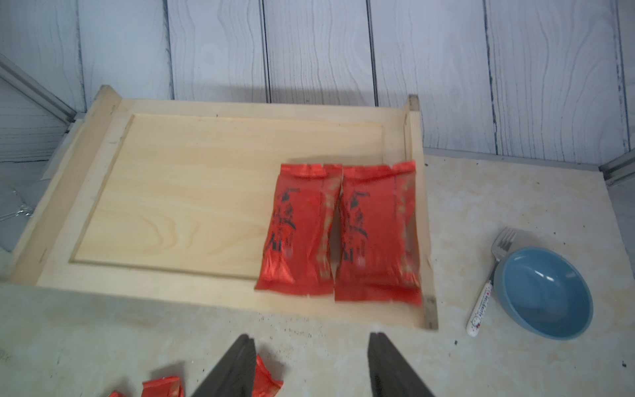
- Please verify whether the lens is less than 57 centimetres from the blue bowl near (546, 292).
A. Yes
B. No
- A.
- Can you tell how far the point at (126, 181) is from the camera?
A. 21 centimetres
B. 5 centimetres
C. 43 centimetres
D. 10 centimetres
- A.
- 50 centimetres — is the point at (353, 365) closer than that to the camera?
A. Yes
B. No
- A.
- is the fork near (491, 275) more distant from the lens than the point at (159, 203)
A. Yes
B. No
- A.
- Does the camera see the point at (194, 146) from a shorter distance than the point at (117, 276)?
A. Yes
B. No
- B.
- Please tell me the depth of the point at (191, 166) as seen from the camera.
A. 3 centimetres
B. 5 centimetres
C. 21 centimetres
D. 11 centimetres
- C.
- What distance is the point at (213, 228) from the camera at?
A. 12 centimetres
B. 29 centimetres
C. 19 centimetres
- C.
